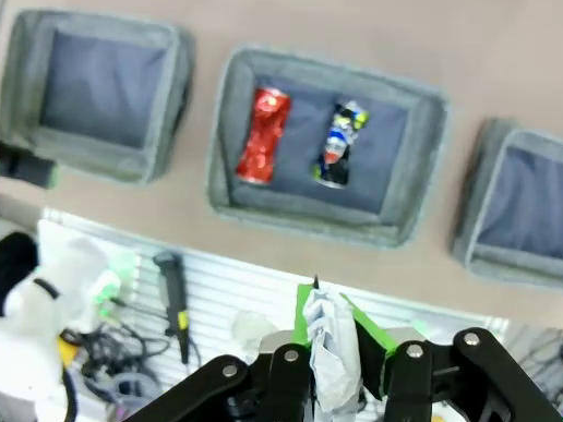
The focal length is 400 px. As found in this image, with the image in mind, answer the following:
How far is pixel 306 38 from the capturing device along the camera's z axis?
515 millimetres

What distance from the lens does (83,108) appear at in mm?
558

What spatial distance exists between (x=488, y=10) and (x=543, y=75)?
0.443 feet

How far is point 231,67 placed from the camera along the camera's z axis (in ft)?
1.506

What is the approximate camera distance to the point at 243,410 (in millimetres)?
100

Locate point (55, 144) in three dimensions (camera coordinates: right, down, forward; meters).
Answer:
(-0.368, -0.106, 0.571)

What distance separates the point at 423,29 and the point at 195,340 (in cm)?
74.6

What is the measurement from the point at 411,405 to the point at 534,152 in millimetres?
584

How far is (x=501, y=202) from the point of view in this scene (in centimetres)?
55.3

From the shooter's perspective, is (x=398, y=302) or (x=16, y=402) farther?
(x=16, y=402)

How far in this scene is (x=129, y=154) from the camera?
0.571m

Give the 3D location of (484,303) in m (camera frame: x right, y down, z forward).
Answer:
(0.346, 0.160, 0.610)

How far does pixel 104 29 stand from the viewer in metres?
0.512

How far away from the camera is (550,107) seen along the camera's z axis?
0.510 meters

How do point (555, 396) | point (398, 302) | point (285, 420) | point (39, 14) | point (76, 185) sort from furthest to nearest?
point (555, 396) → point (398, 302) → point (76, 185) → point (39, 14) → point (285, 420)

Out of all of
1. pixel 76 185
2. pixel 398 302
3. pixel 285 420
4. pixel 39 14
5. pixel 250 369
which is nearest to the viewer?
pixel 285 420

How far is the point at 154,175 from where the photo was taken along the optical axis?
0.524 metres

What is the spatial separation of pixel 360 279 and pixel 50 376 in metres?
0.493

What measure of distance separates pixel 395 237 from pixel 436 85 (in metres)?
0.224

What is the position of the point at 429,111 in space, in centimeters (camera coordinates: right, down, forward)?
(20.0, -13.6, 50.7)

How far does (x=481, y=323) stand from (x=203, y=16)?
2.625ft

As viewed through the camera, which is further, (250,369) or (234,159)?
(234,159)

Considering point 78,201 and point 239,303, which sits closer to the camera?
point 78,201
